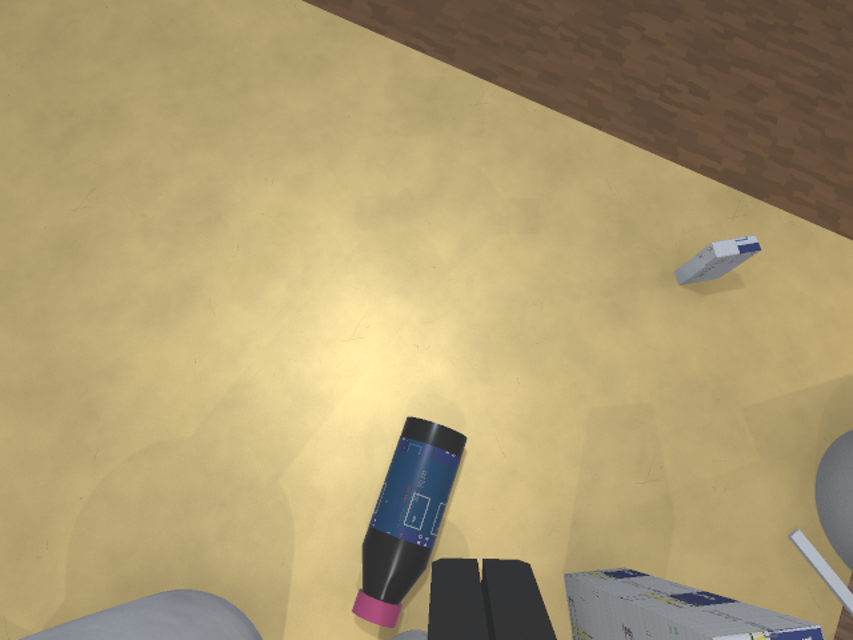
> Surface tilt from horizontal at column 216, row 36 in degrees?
0
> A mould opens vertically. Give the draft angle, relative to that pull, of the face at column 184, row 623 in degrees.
1
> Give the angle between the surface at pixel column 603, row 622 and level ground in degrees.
90
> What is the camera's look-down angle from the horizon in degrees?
72
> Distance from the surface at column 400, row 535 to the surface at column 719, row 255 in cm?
30
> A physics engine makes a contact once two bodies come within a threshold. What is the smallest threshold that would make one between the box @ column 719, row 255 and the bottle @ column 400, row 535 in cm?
22
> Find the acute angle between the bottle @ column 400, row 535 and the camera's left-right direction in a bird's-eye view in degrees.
71
